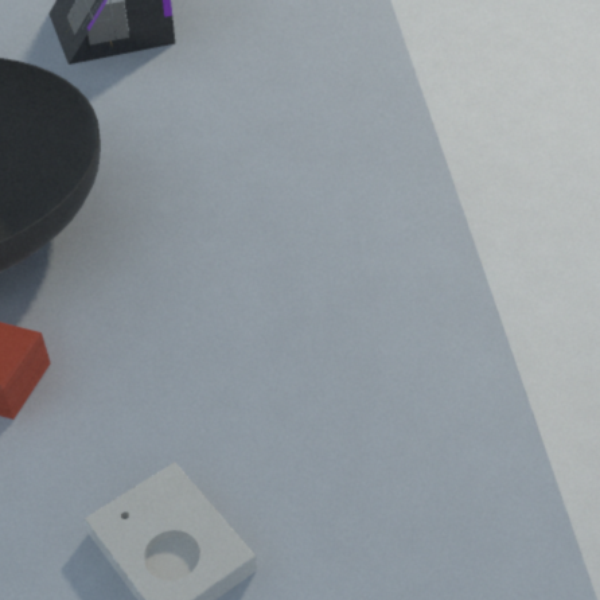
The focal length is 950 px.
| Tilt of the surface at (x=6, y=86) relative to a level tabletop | 64° |
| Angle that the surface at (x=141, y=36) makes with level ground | 90° |
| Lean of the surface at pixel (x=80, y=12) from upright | 39° |
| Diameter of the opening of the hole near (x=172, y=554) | 2.8 centimetres |
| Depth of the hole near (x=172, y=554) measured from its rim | 0.6 centimetres |
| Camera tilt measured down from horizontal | 46° |
